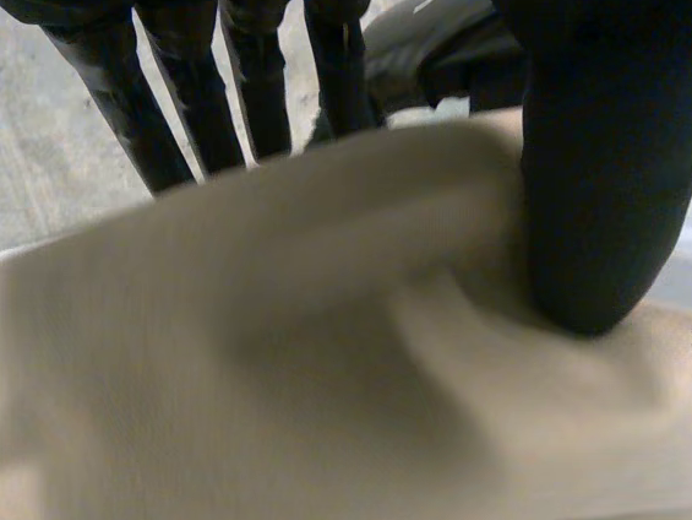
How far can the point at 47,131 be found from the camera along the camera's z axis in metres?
0.589

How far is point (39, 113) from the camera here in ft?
1.905

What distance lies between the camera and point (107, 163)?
0.635 m

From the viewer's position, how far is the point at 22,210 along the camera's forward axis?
1.947 feet

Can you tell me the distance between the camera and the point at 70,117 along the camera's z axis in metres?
0.599

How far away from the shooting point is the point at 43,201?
23.77 inches

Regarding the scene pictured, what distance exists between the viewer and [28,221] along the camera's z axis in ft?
1.965

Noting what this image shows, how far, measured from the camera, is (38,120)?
0.581 metres

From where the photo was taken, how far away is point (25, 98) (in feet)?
1.866
